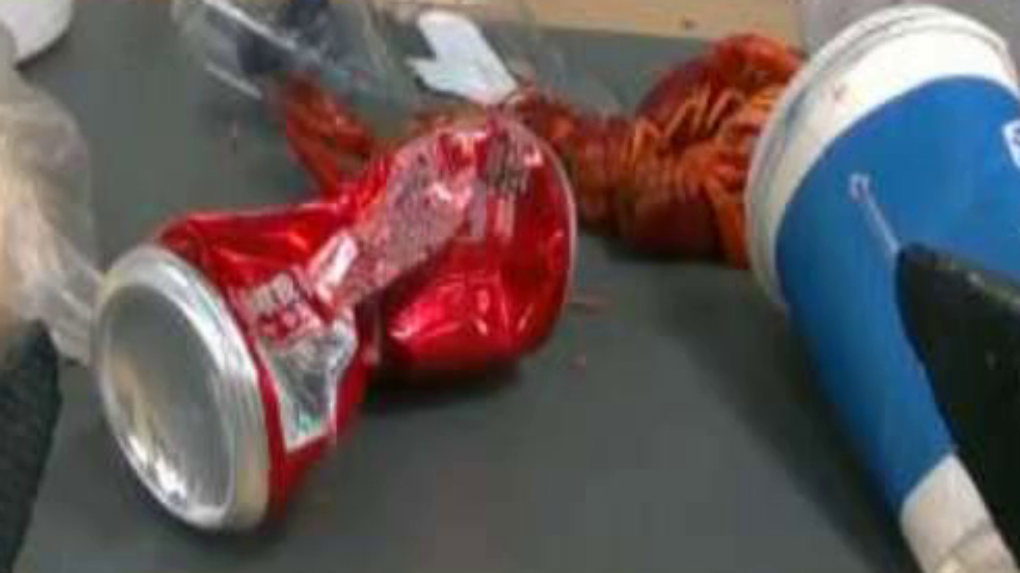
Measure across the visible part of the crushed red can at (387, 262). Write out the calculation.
True size ≈ 13.3 cm
Edge pixels: (114, 437), (554, 157)
Size in pixels = √((554 - 114)² + (437 - 157)²) = 522 px
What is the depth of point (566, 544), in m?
0.253
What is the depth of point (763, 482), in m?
0.279
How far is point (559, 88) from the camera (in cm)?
51.1
